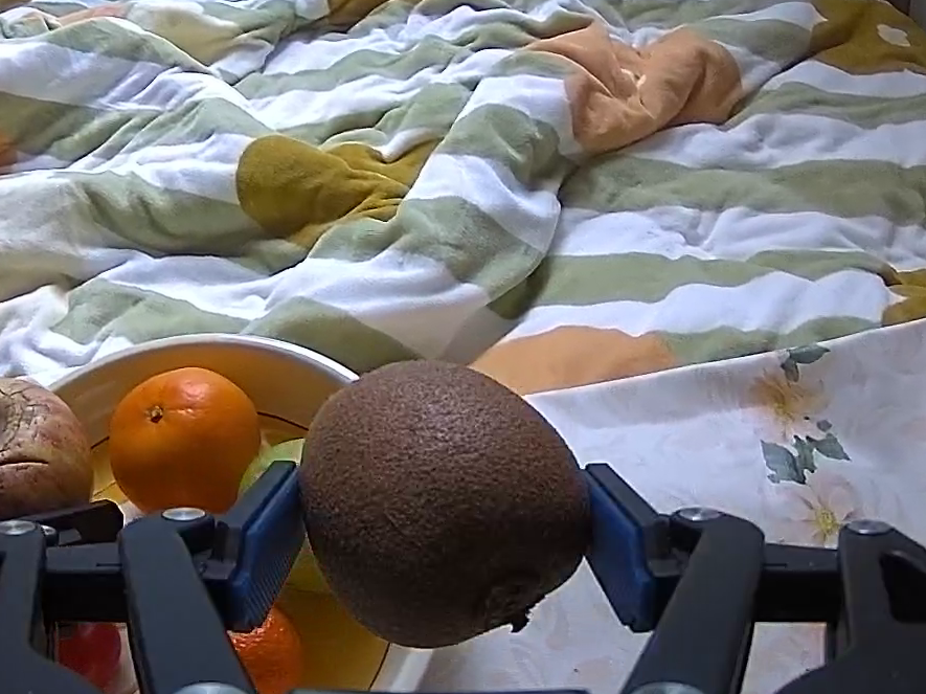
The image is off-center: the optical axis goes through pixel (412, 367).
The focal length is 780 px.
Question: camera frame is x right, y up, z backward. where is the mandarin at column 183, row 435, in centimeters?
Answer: [-8.5, -4.8, -25.2]

